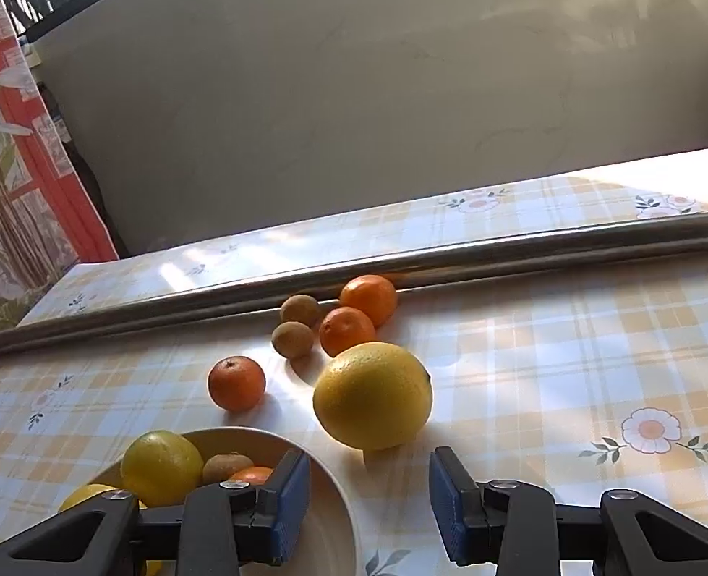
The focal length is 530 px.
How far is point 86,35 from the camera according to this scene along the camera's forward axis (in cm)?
156.8

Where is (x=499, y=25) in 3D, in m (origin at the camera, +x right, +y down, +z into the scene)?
(0.400, -0.744, 1.361)

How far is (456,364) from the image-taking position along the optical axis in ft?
1.129

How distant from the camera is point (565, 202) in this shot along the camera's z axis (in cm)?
49.2

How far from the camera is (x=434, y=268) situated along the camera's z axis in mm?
413

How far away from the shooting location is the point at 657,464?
0.230 metres

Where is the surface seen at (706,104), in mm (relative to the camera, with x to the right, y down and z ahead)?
(1061, -584, 1327)

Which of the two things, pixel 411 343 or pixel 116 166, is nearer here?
pixel 411 343

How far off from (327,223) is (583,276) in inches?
12.29

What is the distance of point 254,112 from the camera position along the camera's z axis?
1629 millimetres

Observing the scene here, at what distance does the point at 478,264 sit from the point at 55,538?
367 mm

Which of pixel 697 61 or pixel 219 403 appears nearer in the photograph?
pixel 219 403

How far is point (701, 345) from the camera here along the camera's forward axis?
0.283 metres

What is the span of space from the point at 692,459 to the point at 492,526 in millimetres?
201

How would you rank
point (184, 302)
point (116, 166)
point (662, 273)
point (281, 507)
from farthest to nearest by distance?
point (116, 166)
point (184, 302)
point (662, 273)
point (281, 507)

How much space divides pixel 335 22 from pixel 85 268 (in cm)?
106.0

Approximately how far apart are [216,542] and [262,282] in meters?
0.391

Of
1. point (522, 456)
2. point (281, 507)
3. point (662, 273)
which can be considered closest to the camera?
point (281, 507)

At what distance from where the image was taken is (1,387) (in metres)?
0.519

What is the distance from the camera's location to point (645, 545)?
2.57 inches

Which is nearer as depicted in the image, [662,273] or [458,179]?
[662,273]

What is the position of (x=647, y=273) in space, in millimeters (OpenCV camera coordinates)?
(215, -14, 357)

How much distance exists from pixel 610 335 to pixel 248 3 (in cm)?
151.5
